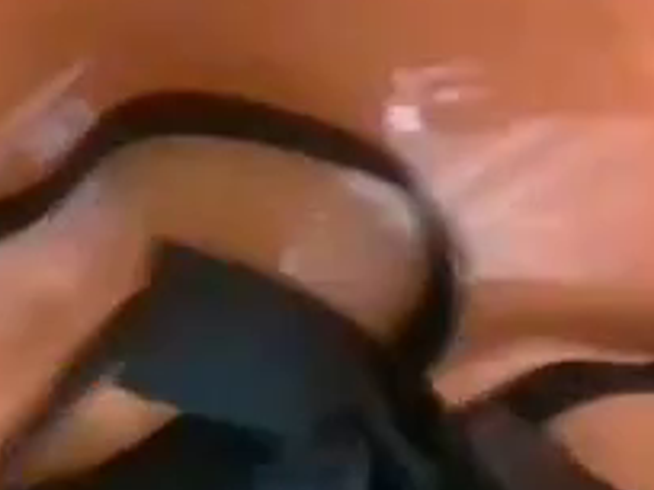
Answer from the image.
(1) Please report the distance between the lens and the surface at (x=591, y=331).
Solution: 16.9cm.
(2) Depth estimate for the surface at (x=373, y=241), please.
Solution: 15.7cm.
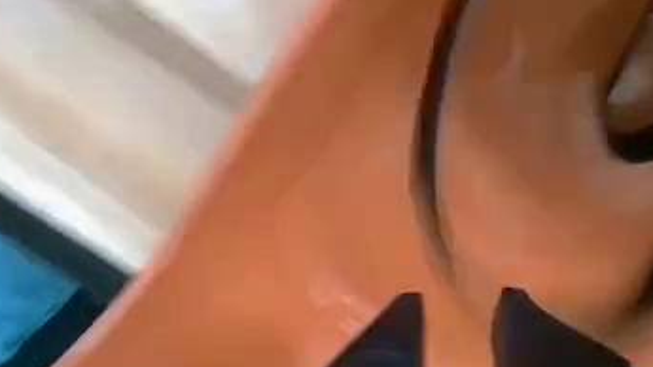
(3) Please report the distance between the lens and the surface at (x=332, y=205).
Solution: 17.0cm.
(4) Depth estimate for the surface at (x=203, y=163), please.
Solution: 20.4cm.
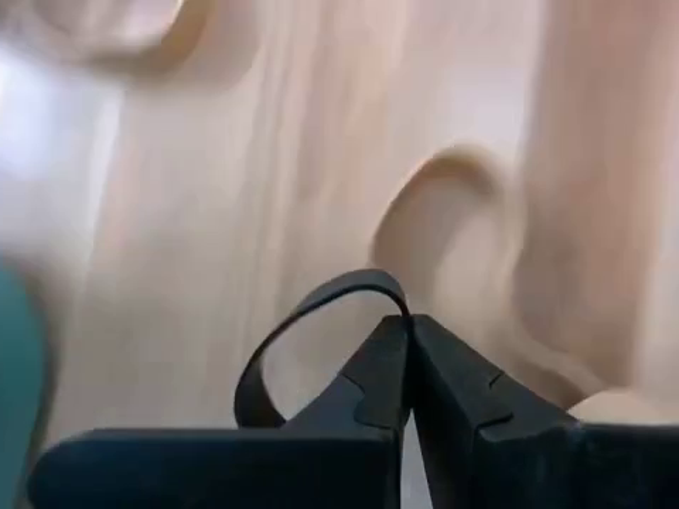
(5) Please report the distance between the lens and the surface at (x=50, y=231).
Solution: 16.0cm.
(6) Depth estimate for the surface at (x=37, y=376), please.
Solution: 14.8cm.
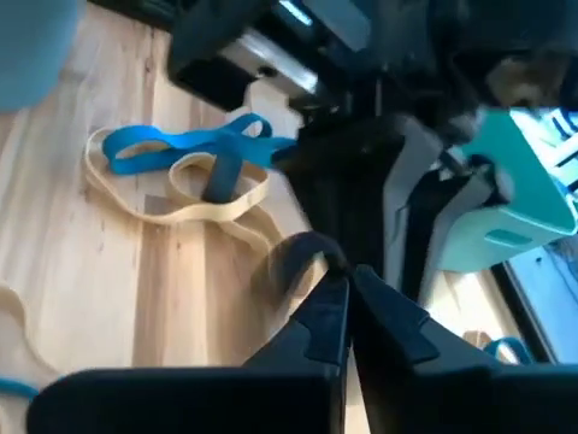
(7) Please report the distance between the lens and the surface at (x=208, y=409).
Solution: 3.5cm.
(8) Depth estimate for the surface at (x=312, y=141), please.
Solution: 14.3cm.
